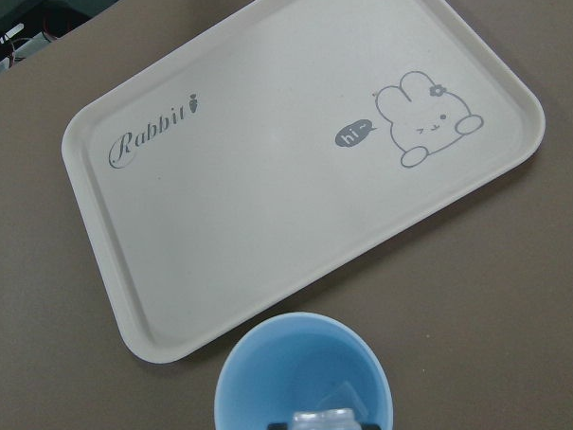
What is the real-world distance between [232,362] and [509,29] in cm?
28.8

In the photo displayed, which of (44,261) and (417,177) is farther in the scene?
(44,261)

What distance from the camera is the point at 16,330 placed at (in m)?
0.33

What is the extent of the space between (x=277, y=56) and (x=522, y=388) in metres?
0.28

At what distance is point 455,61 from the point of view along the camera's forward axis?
0.31m

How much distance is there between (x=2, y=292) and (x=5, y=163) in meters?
0.12

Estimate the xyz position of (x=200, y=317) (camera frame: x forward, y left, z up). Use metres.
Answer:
(0.298, 0.058, -0.070)

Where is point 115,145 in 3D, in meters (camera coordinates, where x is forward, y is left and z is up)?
(0.360, 0.141, 0.057)

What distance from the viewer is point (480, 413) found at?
0.795 feet

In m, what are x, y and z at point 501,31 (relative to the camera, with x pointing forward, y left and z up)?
(0.307, -0.152, 0.129)

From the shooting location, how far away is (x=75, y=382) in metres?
0.31

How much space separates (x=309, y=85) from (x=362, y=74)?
0.132ft

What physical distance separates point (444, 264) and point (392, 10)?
198 millimetres

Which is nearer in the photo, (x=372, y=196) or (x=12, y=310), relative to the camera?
(x=372, y=196)

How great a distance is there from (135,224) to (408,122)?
214 millimetres

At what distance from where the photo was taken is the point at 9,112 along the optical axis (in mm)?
405

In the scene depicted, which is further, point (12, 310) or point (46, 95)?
point (46, 95)

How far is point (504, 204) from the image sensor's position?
0.892 ft

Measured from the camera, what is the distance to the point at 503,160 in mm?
278

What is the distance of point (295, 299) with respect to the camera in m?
0.29

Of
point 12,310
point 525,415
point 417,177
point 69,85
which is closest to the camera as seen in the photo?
point 525,415

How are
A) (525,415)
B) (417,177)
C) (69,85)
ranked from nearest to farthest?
(525,415) < (417,177) < (69,85)

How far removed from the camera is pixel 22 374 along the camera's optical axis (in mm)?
320
